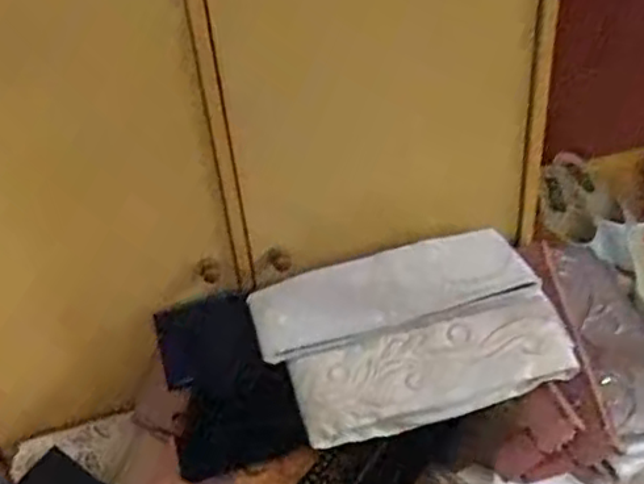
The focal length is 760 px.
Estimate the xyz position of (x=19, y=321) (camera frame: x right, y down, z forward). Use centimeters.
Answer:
(-31.6, 8.3, 78.6)

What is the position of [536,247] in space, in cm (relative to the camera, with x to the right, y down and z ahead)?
(26.2, 0.7, 93.9)

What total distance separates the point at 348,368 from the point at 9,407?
1.358ft

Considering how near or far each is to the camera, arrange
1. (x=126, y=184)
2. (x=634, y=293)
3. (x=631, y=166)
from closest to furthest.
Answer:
1. (x=126, y=184)
2. (x=634, y=293)
3. (x=631, y=166)

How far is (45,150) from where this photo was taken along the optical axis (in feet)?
2.325

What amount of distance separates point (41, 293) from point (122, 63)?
245mm

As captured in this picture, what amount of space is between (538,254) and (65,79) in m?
0.577

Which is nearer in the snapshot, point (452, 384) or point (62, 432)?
point (452, 384)

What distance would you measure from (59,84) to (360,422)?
42.2cm

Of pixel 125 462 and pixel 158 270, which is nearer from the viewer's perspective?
pixel 158 270

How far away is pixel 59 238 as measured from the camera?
726mm

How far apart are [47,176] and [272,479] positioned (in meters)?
0.373

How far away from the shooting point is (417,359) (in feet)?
2.420

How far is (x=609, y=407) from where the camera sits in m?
0.746

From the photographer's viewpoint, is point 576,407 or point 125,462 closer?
point 576,407

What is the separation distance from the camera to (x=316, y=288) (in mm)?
796

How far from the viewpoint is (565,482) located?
29.09 inches

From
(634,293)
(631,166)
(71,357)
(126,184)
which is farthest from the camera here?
(631,166)

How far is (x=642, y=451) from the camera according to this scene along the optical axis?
0.759 m

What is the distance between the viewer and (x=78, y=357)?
80.2cm

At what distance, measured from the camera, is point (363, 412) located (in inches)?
28.18

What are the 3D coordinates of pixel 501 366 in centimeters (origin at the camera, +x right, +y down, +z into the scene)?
(17.2, 12.0, 74.0)

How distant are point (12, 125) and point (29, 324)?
0.210 metres
